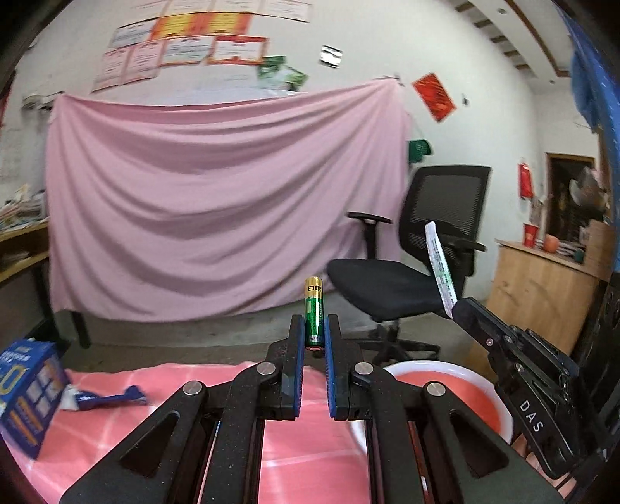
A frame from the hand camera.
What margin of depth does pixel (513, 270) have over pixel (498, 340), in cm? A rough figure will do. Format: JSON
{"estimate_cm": 47}
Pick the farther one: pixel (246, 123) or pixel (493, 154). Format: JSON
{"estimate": "pixel (493, 154)"}
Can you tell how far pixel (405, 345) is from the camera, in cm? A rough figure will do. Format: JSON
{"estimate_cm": 97}
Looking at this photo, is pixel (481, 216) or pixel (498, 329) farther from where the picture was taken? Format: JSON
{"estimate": "pixel (481, 216)"}
